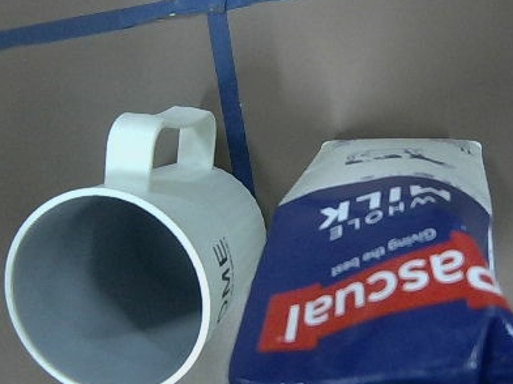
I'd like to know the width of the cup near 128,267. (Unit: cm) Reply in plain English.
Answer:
Side to side, the width of the cup near 128,267 is about 7.2 cm.
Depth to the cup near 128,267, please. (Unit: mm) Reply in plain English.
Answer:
The camera sees the cup near 128,267 at a depth of 305 mm.
